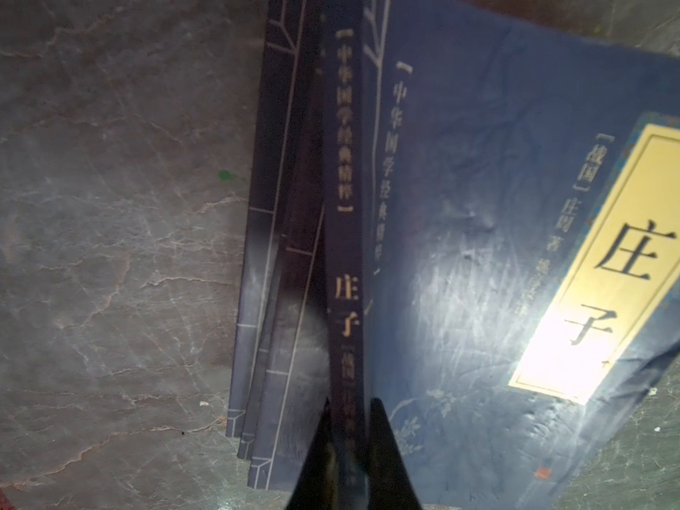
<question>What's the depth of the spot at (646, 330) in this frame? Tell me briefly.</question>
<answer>That's 9.3 cm.</answer>
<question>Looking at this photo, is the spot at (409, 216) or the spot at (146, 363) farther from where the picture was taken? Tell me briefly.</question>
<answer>It would be the spot at (146, 363).</answer>
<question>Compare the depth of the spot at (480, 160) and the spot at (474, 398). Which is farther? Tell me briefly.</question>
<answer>It's the spot at (474, 398).</answer>
